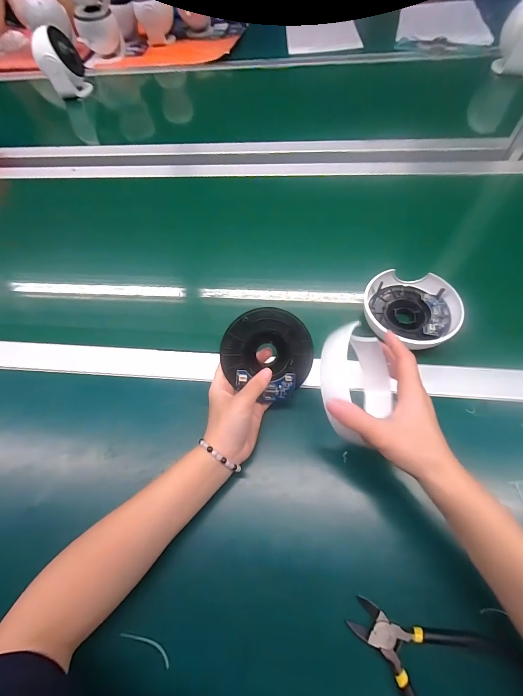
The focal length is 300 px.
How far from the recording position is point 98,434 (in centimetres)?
35.8

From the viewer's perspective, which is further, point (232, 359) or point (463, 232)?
point (463, 232)

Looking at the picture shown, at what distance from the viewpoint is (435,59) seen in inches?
32.52

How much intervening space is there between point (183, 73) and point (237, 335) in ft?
3.914

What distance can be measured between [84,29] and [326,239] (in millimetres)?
935

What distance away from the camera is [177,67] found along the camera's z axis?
40.61 inches

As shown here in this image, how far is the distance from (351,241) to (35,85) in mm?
1360

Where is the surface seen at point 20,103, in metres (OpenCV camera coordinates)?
(-0.929, -0.941, 1.160)

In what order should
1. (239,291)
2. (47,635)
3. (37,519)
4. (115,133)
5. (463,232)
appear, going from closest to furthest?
(47,635), (37,519), (239,291), (463,232), (115,133)

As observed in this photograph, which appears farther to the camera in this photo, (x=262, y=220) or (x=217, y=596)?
(x=262, y=220)

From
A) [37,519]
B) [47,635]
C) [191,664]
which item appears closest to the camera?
[47,635]

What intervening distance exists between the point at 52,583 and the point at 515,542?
13.88 inches

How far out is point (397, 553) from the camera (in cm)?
29.6

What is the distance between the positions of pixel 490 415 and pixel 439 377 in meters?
0.239

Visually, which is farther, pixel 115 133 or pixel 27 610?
pixel 115 133

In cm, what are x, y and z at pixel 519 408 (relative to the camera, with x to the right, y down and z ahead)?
(29.6, 6.9, 34.5)

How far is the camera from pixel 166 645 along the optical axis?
26.4 centimetres

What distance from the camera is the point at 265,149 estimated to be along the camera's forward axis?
2.845 ft

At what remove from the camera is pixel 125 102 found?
1022 millimetres

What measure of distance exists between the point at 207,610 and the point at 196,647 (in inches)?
1.06

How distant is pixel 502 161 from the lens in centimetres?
57.9

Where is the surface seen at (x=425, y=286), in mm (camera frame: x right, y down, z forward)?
(226, -85, 415)

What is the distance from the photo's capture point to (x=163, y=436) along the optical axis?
352 millimetres
